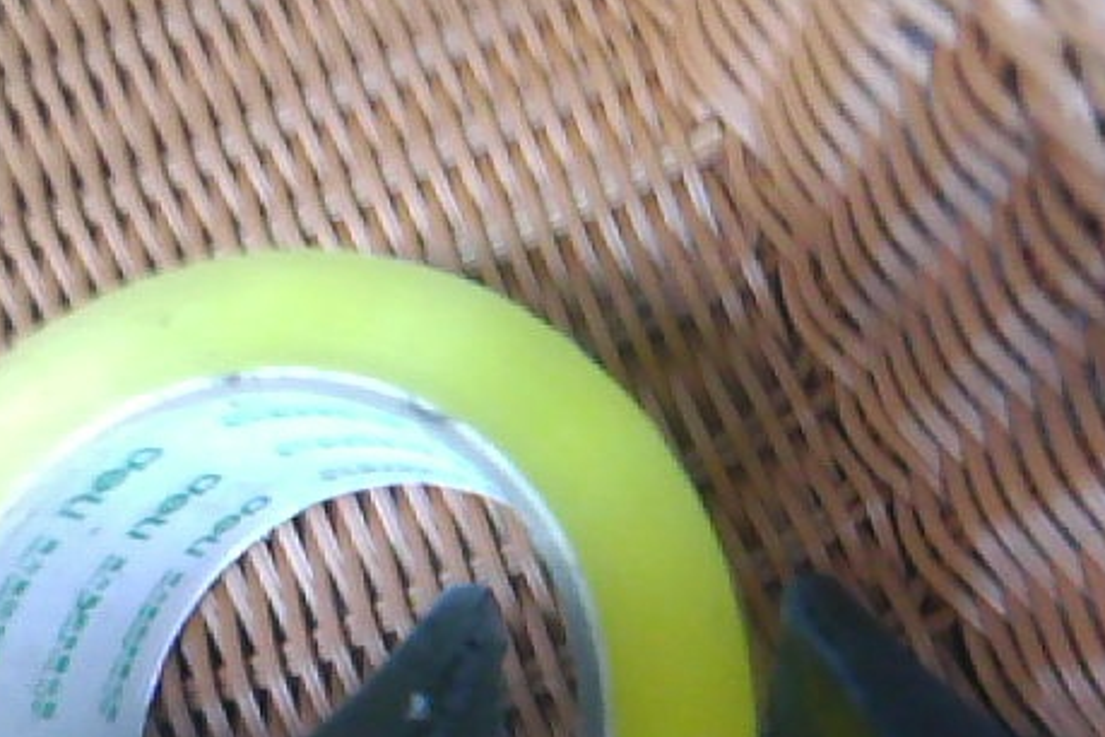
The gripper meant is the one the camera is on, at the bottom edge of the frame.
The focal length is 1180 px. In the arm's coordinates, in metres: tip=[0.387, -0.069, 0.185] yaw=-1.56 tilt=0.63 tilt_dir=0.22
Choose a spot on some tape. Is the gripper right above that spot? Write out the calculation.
Tape: pixel (44, 535)
Spot straight below the gripper: (629, 721)
Gap right in the image ≈ -0.074 m
Gap up in the image ≈ 0.021 m
Image right, in the arm's axes = (cos(yaw), sin(yaw)) = (cos(-1.56), sin(-1.56)) = (0.011, -1.000)
Image up, in the arm's axes = (-sin(yaw), cos(yaw)) = (1.000, 0.011)
Move = gap right × image right + gap up × image up = -0.074 × (0.011, -1.000) + 0.021 × (1.000, 0.011) = (0.020, 0.074) m
Target = tip + move = (0.387, -0.069) + (0.020, 0.074) = (0.407, 0.005) m
Length of the move = √(0.020² + 0.074²) = 0.077 m
Lined up (within 0.02 m)? 0.077 ≥ 0.02, so no
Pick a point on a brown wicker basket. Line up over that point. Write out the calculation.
Brown wicker basket: pixel (810, 131)
Spot straight below the gripper: (629, 721)
Gap right in the image ≈ 0.020 m
Gap up in the image ≈ 0.082 m
Image right, in the arm's axes = (cos(yaw), sin(yaw)) = (cos(-1.56), sin(-1.56)) = (0.011, -1.000)
Image up, in the arm's axes = (-sin(yaw), cos(yaw)) = (1.000, 0.011)
Move = gap right × image right + gap up × image up = 0.020 × (0.011, -1.000) + 0.082 × (1.000, 0.011) = (0.082, -0.019) m
Target = tip + move = (0.387, -0.069) + (0.082, -0.019) = (0.469, -0.088) m
Length of the move = √(0.082² + (-0.019)²) = 0.084 m
Lined up already (within 0.02 m)? 0.084 ≥ 0.02, so no
